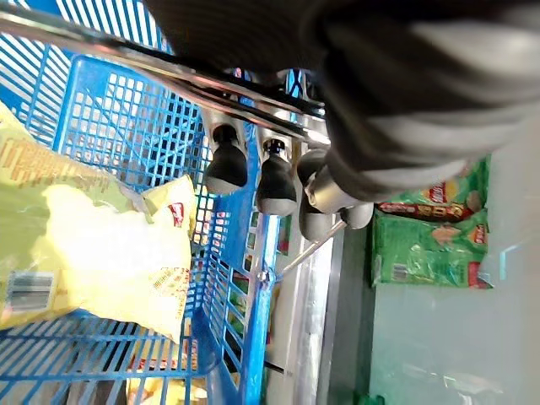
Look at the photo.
Measured from the camera, the point at x=496, y=276 is 46.7 cm away.
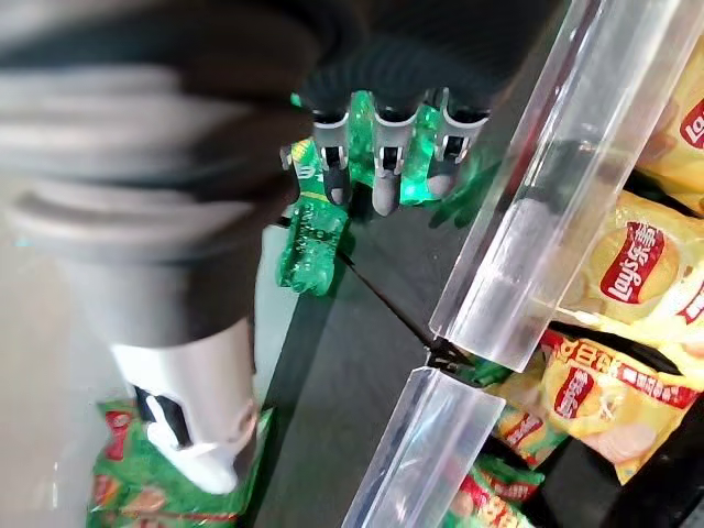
Measured from the camera, the point at x=383, y=470 is 19.3 cm away.
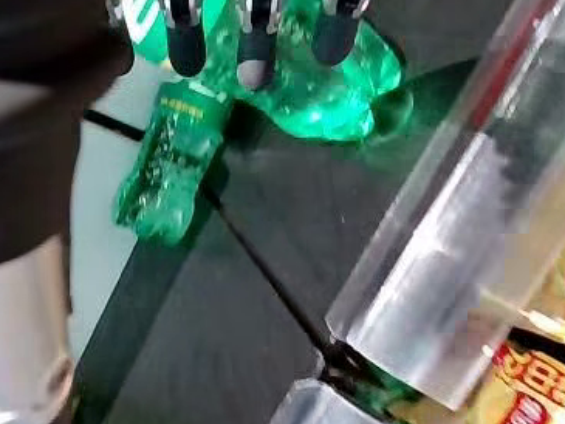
Measured from the camera, the point at x=519, y=398 is 43.5 cm away.
